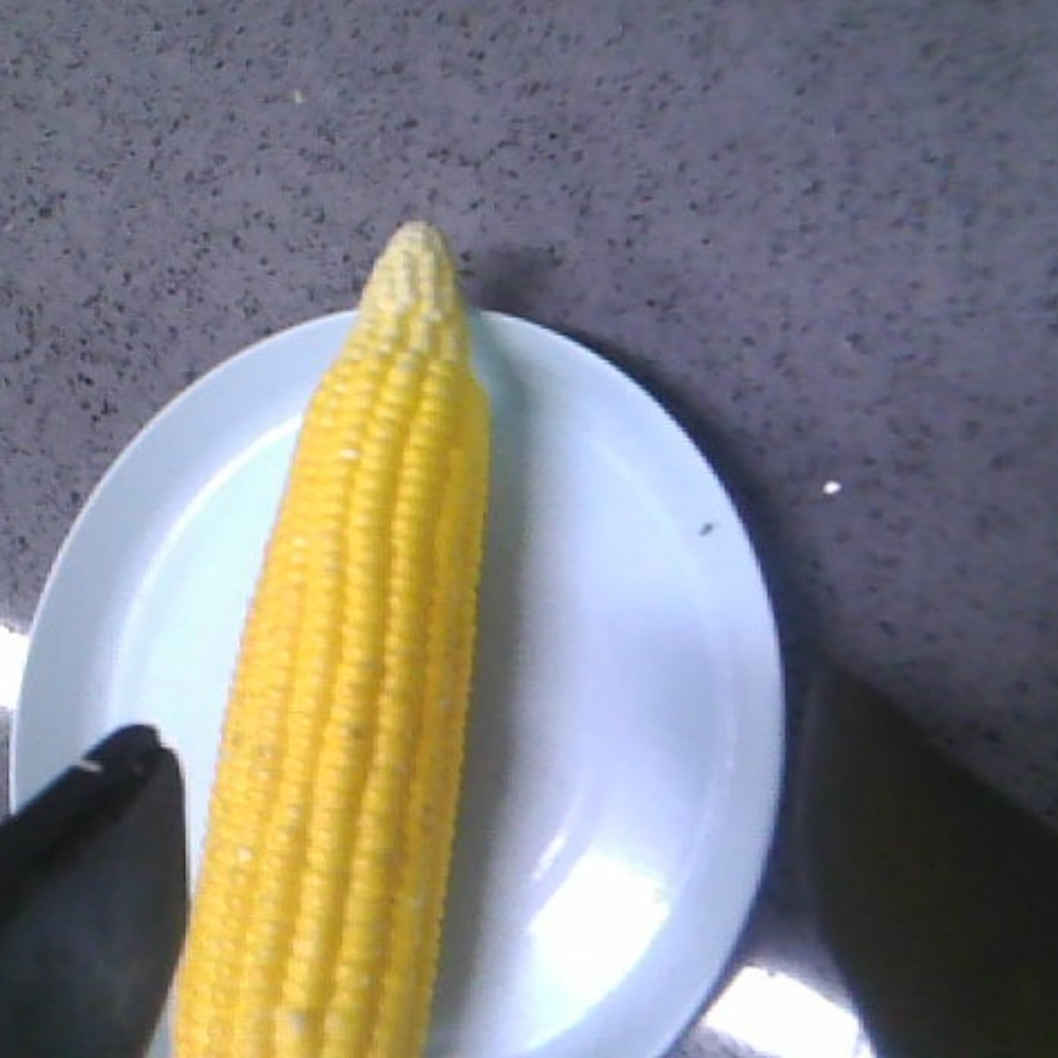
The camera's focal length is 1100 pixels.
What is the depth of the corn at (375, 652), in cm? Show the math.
Actual size ≈ 4.6 cm
Endpoints: (245, 631), (472, 668)
Apparent size = √((472 − 245)² + (668 − 631)²) = 230 px
Distance from the camera = focal length × actual size / apparent size = 1100 × 4.6 / 230 = 22.0 cm
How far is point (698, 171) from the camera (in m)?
0.251
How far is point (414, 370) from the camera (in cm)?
21.6
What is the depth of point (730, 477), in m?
0.233
